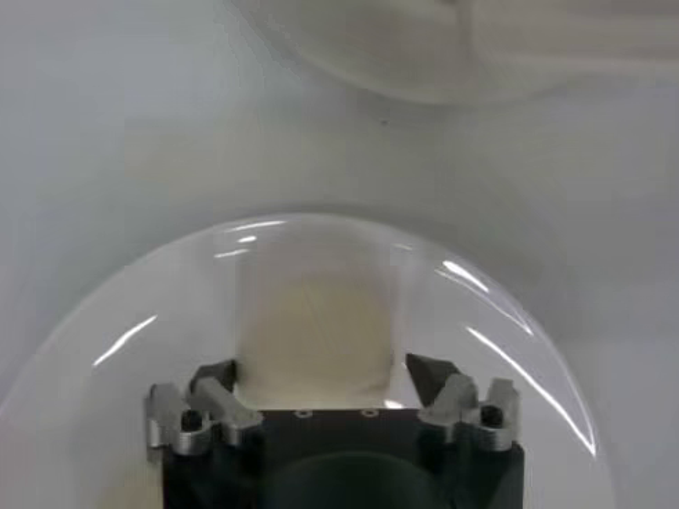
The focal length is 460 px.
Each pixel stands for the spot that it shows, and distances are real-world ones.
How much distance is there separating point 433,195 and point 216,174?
0.121 meters

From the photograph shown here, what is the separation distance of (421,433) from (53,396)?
0.172m

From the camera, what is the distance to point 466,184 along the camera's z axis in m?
0.265

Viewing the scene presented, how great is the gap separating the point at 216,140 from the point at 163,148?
0.029 metres

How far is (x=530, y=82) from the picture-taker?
0.894 ft

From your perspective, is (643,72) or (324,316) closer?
(324,316)

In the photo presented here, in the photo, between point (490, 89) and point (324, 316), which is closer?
point (324, 316)

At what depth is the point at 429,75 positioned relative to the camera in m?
0.258

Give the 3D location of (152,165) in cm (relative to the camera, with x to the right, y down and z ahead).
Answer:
(-10.1, -4.8, 24.0)

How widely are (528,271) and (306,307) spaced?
13.0cm

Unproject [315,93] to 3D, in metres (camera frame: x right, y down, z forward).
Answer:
(-0.014, -0.090, 0.255)

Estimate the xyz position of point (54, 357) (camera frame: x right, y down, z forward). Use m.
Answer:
(-0.135, 0.049, 0.204)

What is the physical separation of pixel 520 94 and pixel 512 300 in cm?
12.3

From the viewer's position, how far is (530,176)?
27.0 centimetres

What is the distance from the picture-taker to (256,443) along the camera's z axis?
0.148 metres

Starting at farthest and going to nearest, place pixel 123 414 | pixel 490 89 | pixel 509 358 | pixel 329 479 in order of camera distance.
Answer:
1. pixel 490 89
2. pixel 509 358
3. pixel 123 414
4. pixel 329 479

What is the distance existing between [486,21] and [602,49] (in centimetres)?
7.5

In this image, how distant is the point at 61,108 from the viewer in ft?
0.770

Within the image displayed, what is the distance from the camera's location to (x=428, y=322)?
0.241 metres

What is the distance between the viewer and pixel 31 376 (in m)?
0.200

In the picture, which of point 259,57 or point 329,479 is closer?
point 329,479

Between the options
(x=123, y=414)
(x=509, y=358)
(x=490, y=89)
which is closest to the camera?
(x=123, y=414)

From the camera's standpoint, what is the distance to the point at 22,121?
0.231 m
